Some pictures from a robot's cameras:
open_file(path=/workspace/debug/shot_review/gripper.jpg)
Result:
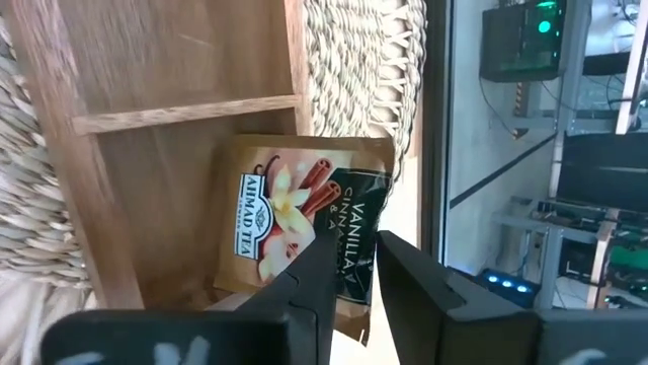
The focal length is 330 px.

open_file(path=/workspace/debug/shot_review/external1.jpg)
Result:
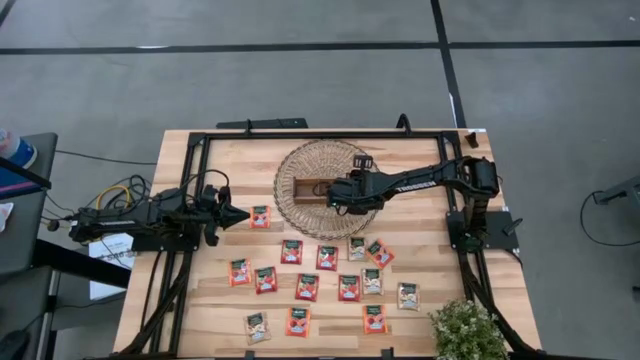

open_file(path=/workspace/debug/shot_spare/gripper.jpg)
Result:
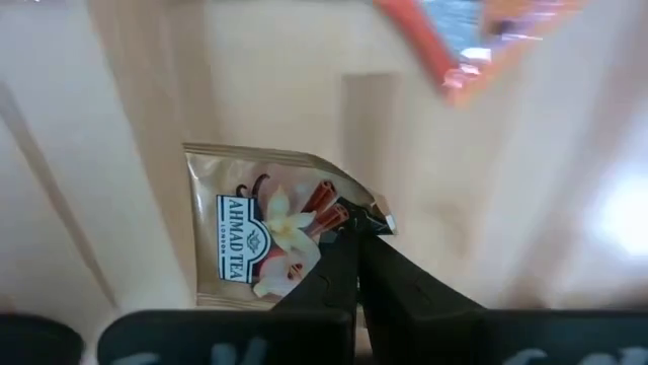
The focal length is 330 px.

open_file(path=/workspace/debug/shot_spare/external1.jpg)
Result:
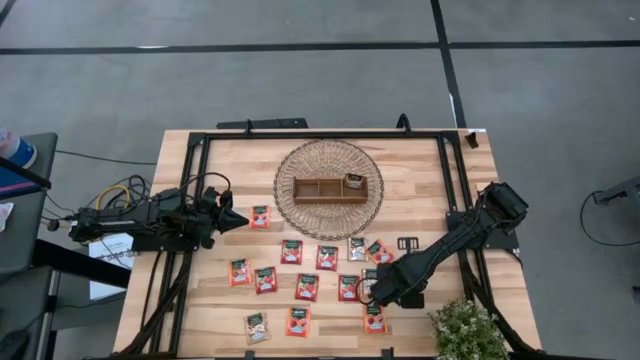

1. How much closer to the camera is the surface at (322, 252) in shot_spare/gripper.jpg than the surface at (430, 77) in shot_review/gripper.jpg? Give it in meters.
0.17 m
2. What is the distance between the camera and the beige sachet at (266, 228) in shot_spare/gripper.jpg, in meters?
0.11 m
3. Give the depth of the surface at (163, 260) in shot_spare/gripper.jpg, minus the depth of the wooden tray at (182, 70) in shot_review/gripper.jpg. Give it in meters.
0.05 m
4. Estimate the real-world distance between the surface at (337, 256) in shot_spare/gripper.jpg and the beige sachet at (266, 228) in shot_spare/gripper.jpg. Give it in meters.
0.03 m
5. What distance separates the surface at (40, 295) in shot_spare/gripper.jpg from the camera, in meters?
0.18 m
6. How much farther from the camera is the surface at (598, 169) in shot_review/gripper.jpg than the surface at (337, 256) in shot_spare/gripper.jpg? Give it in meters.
3.32 m
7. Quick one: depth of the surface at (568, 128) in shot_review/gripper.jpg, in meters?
2.35 m
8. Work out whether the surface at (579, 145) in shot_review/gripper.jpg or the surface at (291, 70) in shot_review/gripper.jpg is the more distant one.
The surface at (579, 145) in shot_review/gripper.jpg
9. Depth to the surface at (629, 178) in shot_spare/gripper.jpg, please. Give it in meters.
0.21 m
